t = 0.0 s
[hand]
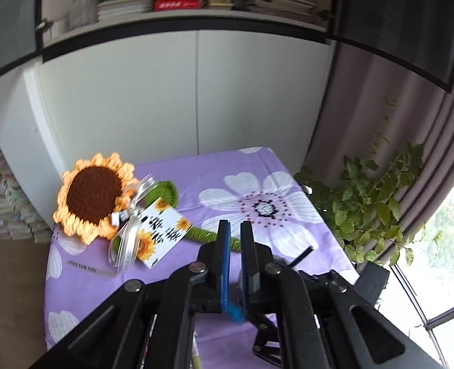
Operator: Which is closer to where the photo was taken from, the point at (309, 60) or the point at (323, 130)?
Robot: The point at (309, 60).
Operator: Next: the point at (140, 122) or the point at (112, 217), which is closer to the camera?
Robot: The point at (112, 217).
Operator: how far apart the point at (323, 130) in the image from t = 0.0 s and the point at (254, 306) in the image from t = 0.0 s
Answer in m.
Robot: 0.986 m.
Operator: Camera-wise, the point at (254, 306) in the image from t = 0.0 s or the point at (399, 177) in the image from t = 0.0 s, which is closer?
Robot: The point at (254, 306) in the image from t = 0.0 s.
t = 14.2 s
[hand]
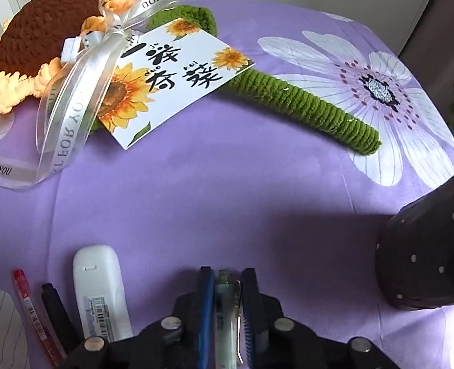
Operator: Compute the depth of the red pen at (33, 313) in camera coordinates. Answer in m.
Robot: 0.095 m.
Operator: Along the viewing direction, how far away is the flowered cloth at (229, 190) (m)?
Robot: 0.149 m.
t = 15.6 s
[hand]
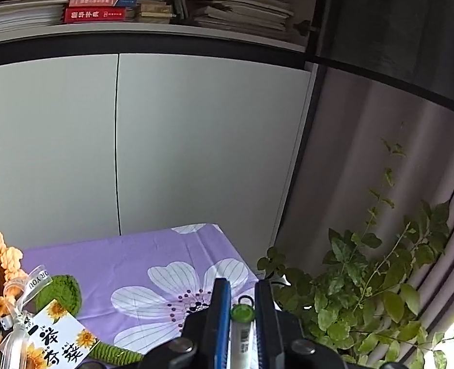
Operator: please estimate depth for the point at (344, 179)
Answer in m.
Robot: 0.810 m.
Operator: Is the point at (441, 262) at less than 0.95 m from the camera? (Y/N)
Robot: Y.
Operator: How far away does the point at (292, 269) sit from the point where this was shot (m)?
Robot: 0.756 m.
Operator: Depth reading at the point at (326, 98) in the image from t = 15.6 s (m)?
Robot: 0.845 m.
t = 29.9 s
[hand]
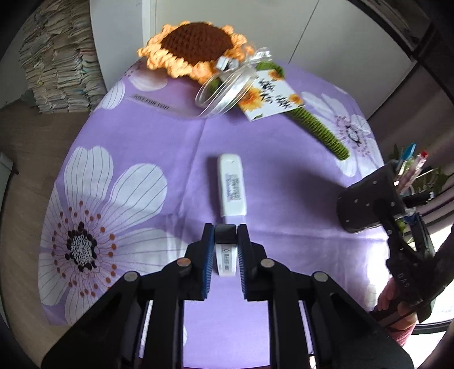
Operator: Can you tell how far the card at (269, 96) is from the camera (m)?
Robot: 0.225 m.
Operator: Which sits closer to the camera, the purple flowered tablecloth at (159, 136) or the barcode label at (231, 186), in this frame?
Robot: The barcode label.
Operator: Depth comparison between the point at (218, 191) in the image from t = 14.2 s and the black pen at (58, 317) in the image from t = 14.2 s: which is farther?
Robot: The point at (218, 191) in the image from t = 14.2 s.
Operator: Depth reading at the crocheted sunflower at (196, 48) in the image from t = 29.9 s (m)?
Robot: 0.208 m.
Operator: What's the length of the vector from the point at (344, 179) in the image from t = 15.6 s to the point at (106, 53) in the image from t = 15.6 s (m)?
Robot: 0.697 m.
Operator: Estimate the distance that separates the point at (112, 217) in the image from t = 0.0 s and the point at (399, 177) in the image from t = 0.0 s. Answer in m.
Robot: 0.792 m.
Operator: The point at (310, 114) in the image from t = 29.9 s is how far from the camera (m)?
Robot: 0.236 m.
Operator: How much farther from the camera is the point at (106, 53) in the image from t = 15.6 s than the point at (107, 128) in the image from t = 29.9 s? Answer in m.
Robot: 0.365 m.
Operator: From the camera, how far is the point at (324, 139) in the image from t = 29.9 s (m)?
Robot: 0.239 m.
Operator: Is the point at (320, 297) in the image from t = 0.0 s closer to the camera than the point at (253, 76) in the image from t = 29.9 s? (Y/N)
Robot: Y.
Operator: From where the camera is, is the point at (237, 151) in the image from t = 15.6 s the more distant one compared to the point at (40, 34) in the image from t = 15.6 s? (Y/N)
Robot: Y.
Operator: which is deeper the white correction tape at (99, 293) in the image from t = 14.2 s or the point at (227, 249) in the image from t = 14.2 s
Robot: The point at (227, 249) in the image from t = 14.2 s.
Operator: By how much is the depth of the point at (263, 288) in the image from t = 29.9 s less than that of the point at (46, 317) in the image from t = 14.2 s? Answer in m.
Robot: 0.035 m.
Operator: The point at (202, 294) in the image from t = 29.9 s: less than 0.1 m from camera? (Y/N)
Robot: Y.
